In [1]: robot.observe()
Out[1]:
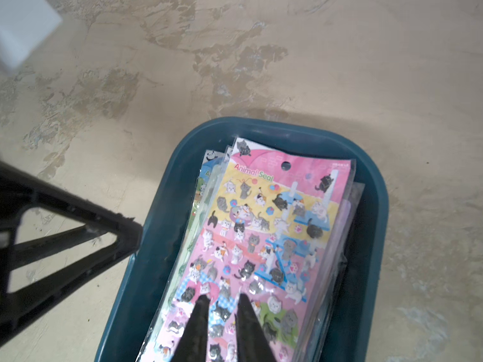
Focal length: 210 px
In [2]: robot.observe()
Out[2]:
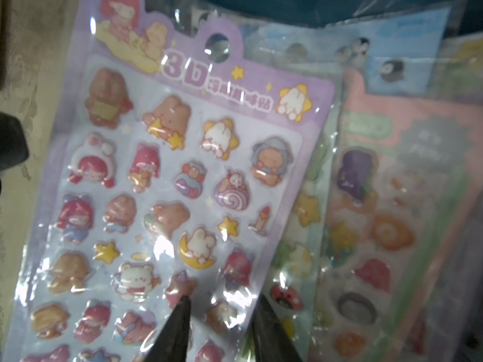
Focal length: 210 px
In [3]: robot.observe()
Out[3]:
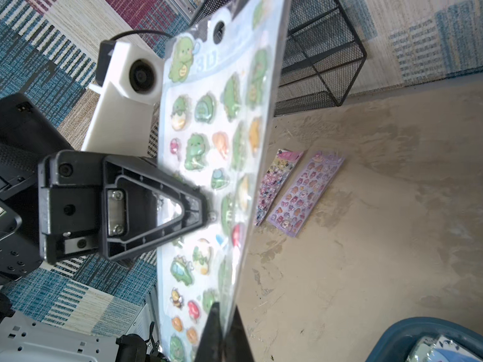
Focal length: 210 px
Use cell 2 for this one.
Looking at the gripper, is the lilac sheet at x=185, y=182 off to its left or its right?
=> Left
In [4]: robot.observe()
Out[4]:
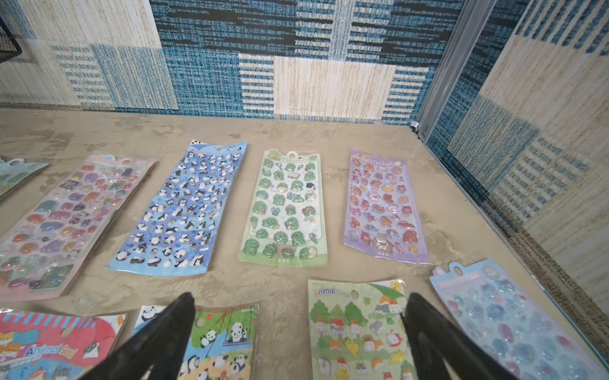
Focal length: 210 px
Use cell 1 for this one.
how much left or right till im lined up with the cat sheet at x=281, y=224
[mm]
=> Right: 46 millimetres
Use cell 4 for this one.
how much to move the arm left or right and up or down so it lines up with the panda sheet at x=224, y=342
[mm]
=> Left: 64 millimetres and down: 98 millimetres
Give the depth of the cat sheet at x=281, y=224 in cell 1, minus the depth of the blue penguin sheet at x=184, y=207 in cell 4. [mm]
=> -103 millimetres
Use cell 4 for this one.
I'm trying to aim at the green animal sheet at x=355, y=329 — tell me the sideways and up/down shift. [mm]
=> Right: 49 millimetres and down: 104 millimetres
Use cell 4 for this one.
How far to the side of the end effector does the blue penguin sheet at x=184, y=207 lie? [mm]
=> Left: 151 millimetres
